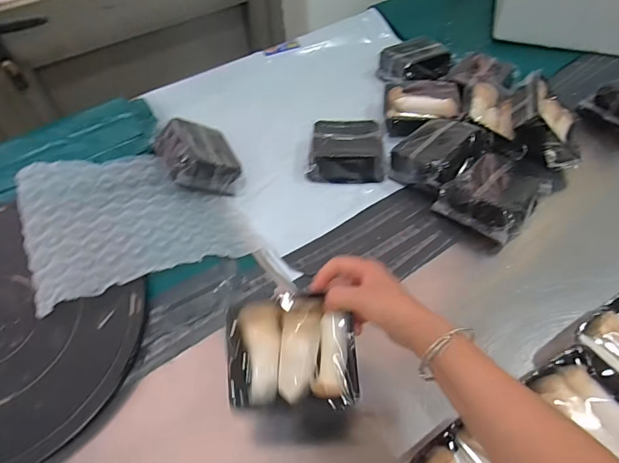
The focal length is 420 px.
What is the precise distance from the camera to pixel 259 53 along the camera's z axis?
3.211ft

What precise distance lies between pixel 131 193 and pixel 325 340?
0.415 meters

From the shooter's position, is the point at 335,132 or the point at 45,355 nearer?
the point at 45,355

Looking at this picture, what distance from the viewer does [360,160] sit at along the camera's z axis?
0.721 m

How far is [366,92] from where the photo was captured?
92.1cm

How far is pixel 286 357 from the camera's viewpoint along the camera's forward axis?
467 mm

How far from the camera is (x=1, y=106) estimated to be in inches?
35.98

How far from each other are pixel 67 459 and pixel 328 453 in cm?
30.4

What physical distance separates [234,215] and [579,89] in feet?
2.427

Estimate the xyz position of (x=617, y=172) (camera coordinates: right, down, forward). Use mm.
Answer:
(707, -136, 970)

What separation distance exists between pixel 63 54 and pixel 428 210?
846mm

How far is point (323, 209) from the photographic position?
71.7 cm

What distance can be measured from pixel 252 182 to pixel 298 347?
0.373 m

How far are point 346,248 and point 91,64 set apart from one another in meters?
0.802

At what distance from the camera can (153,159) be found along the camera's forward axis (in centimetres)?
72.5

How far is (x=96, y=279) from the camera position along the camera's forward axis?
568 mm

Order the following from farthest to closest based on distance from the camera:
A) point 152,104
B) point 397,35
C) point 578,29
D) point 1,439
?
point 397,35 → point 578,29 → point 152,104 → point 1,439

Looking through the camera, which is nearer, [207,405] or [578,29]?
[207,405]

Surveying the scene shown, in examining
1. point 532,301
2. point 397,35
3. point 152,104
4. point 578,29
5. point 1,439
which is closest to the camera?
point 1,439

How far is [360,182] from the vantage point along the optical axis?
0.744m

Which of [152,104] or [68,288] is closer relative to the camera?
[68,288]

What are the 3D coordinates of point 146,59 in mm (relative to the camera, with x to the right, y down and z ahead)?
(-427, -452, 1105)

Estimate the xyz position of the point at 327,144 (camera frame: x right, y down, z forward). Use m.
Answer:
(0.031, -0.152, 0.738)
